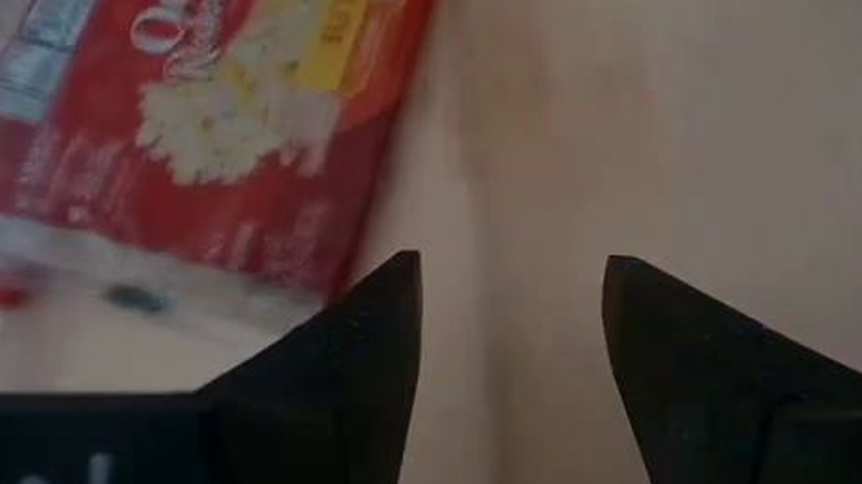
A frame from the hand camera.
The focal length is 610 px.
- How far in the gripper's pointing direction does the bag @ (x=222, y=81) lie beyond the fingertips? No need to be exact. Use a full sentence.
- Moving straight along its axis, the tool tip reaches the level of the bag @ (x=222, y=81) after 7 centimetres.
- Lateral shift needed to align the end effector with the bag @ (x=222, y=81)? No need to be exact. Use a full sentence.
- In the left-right direction, the bag @ (x=222, y=81) is displaced from the claw by 8 centimetres to the left.
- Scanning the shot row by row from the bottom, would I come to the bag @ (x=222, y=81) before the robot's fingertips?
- No.
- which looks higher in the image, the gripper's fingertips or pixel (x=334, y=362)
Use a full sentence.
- In the image, the gripper's fingertips appear higher than pixel (x=334, y=362).
